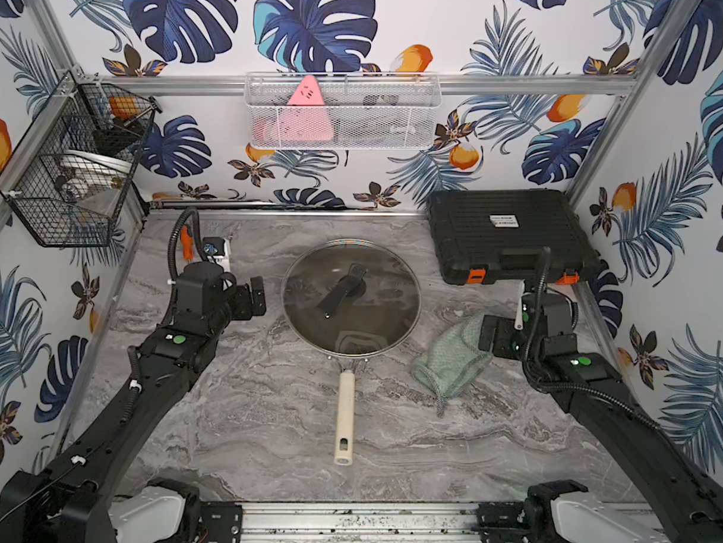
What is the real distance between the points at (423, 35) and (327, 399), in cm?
76.1
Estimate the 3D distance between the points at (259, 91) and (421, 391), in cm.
71.8
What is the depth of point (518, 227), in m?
1.114
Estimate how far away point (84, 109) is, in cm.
95.2
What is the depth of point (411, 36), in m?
0.886
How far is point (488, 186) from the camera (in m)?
1.213
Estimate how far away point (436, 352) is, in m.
0.936
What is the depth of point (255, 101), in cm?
96.6
